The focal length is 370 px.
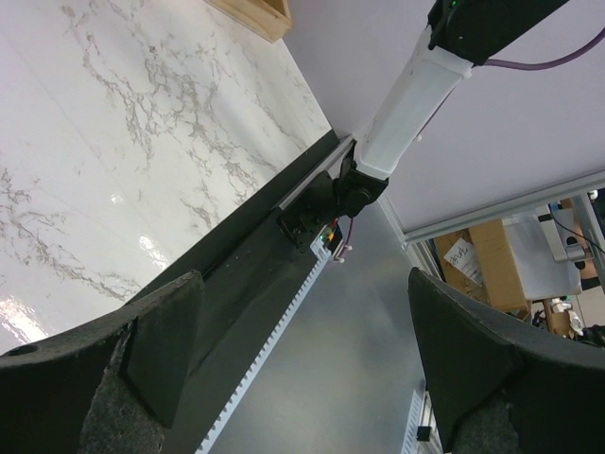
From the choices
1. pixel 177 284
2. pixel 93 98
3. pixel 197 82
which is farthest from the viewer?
pixel 197 82

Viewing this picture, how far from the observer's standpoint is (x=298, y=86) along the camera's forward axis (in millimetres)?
750

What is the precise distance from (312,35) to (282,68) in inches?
5.58

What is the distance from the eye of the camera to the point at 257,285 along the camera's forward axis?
0.491 metres

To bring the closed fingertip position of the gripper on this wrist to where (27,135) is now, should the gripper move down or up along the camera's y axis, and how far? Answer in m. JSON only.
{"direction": "up", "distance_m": 0.101}

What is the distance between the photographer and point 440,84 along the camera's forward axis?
0.422 metres

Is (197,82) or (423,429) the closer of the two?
(197,82)

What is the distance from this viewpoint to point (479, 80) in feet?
2.365

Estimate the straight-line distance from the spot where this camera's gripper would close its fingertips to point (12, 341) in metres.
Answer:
0.265

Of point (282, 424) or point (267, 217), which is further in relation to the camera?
point (267, 217)

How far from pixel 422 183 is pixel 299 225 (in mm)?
415

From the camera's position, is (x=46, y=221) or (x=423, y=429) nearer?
(x=46, y=221)

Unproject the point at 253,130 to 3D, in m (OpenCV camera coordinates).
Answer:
(-0.086, -0.155, 0.590)

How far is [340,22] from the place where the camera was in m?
0.759

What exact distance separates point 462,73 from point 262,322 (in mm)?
378

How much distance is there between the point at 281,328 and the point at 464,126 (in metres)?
0.574

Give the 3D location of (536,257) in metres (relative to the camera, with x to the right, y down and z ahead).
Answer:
(0.604, 0.077, 0.970)

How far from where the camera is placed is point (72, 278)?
32.2cm

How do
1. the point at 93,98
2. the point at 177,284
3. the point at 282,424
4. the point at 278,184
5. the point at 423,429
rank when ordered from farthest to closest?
the point at 423,429 > the point at 278,184 > the point at 282,424 > the point at 93,98 > the point at 177,284

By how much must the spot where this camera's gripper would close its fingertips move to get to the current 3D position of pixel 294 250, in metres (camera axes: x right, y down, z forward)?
(-0.019, 0.015, 0.423)

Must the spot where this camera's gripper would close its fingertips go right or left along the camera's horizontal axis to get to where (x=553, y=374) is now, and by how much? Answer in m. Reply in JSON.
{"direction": "right", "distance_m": 0.042}

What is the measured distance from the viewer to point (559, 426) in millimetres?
62

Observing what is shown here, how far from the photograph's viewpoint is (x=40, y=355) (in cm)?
6.6

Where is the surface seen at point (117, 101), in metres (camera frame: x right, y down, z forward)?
(-0.213, -0.142, 0.410)

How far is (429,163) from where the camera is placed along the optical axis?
0.841 metres

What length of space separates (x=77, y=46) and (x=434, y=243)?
934 mm

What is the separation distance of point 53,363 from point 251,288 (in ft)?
1.389
